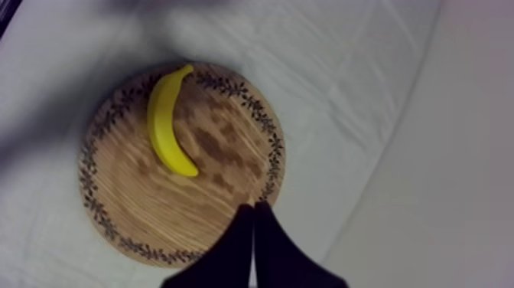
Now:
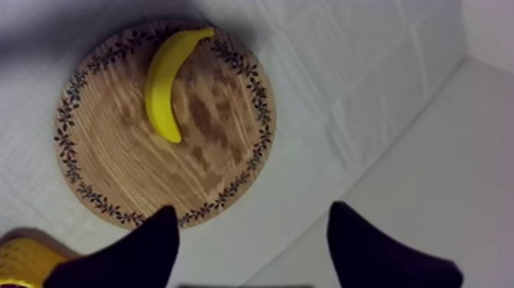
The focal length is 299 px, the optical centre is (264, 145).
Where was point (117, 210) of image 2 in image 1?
[161, 253]
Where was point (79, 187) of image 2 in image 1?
[120, 242]
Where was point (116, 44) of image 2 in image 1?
[111, 106]
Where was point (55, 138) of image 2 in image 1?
[85, 204]
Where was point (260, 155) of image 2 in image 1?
[277, 162]
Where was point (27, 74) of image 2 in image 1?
[42, 157]
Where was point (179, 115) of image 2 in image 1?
[189, 150]
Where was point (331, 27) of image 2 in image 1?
[301, 23]
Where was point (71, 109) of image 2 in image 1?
[91, 175]
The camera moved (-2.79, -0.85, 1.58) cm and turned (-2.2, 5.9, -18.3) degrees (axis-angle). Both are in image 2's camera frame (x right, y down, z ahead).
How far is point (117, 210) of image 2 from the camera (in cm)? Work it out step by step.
Same point in image 1: (161, 253)
Lens distortion: too large to triangulate
Depth by eye ≈ 36.9 cm
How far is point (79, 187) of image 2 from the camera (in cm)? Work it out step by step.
Same point in image 1: (120, 242)
Lens distortion: too large to triangulate
Depth by eye ≈ 32.8 cm
